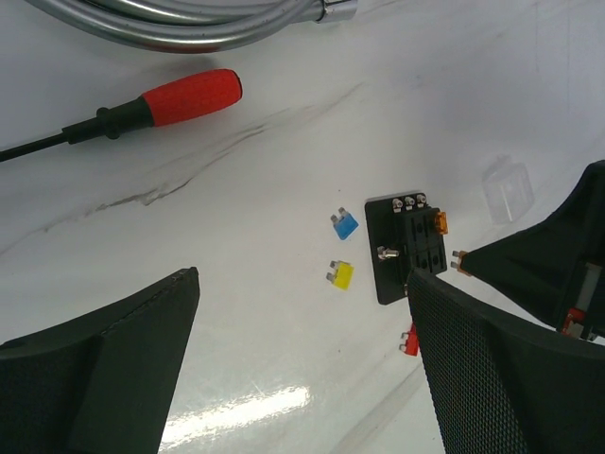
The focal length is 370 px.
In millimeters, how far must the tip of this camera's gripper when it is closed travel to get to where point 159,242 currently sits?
98

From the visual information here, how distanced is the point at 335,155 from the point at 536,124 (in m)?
0.33

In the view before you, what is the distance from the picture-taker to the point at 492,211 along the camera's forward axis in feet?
1.29

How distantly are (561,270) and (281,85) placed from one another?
0.705 ft

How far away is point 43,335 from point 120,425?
30 mm

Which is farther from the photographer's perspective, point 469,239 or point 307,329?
point 469,239

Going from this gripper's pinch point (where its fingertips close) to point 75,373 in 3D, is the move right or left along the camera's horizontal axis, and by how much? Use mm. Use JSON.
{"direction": "left", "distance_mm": 40}

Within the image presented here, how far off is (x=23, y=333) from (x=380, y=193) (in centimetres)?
25.1

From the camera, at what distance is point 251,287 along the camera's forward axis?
242mm

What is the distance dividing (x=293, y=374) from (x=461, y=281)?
0.665 ft

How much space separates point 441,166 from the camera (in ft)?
1.16

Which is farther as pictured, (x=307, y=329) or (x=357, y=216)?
(x=357, y=216)

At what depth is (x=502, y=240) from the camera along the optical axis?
253 mm

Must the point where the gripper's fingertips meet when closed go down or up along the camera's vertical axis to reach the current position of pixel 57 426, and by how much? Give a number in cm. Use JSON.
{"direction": "down", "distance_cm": 2.0}

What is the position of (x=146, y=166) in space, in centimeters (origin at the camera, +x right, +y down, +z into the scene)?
(-8.8, -3.5, 20.8)

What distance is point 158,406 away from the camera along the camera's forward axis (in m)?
0.11

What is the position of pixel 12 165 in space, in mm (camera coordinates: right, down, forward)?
(-139, -30, 176)

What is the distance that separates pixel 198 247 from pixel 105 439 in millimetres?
144

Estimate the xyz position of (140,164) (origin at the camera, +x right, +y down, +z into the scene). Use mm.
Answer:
(-91, -36, 206)

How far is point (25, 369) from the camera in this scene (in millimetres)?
62

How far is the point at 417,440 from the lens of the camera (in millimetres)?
325

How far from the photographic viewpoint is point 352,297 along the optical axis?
288mm

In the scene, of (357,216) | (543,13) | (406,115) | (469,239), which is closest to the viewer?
(357,216)

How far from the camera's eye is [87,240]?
0.19 m

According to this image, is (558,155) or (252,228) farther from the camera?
(558,155)

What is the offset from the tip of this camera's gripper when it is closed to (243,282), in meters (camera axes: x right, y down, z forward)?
(-0.032, 0.017, 0.089)

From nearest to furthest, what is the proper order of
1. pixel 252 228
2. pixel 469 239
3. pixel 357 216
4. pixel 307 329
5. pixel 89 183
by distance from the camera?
pixel 89 183 < pixel 252 228 < pixel 307 329 < pixel 357 216 < pixel 469 239
